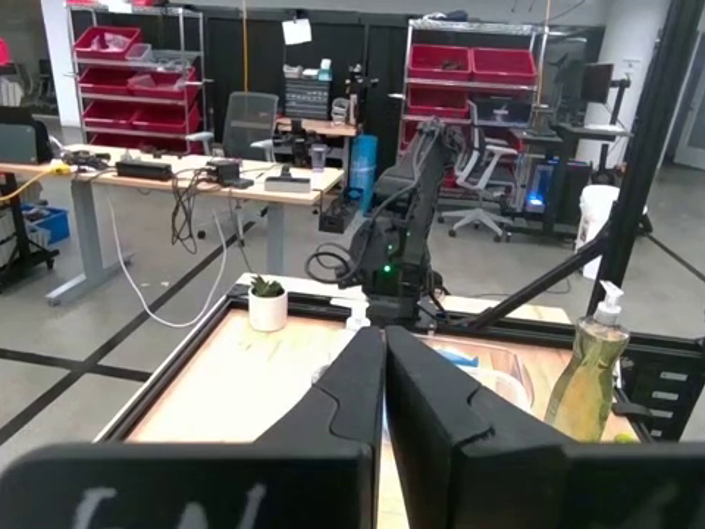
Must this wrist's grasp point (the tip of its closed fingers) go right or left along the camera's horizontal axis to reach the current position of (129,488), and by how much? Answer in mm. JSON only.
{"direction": "left", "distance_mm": 24}

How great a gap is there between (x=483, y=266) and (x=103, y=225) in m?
2.756

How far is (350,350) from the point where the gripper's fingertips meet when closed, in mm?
23

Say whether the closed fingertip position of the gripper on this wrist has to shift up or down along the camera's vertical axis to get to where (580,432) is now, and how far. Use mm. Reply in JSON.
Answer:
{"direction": "down", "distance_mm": 208}

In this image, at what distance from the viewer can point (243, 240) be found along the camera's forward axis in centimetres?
353.1

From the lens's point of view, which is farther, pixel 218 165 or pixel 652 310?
pixel 652 310

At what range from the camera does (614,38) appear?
396.7 centimetres

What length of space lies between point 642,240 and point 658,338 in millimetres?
3731

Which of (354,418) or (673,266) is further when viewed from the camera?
(673,266)

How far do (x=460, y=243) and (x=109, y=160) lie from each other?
2.695 m

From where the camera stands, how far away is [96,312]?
2561 mm

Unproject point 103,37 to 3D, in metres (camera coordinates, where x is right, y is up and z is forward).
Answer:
(-2.474, 2.254, 4.648)

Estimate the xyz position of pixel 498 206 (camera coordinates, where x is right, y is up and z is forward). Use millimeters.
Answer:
(1339, 532, 4402)

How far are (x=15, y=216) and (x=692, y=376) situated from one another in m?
3.230

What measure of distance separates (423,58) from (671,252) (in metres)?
2.728

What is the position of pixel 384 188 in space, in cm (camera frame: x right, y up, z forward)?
(5.1, 12.4, 78.4)

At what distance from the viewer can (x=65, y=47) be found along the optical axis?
497.9 cm

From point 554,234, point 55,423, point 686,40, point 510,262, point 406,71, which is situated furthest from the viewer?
point 406,71

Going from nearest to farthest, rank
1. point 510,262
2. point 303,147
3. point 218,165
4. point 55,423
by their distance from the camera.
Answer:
1. point 55,423
2. point 218,165
3. point 303,147
4. point 510,262

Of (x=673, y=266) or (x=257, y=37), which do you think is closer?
(x=673, y=266)

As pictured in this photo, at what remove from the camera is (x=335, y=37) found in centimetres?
468.6

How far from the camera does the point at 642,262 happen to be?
12.234 feet

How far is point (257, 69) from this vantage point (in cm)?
490.0

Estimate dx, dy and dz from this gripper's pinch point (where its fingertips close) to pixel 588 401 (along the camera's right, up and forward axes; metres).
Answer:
(0.305, -0.162, 0.524)

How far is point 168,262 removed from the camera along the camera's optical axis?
3.231 metres

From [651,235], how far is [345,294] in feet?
12.544

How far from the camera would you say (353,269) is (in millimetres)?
784
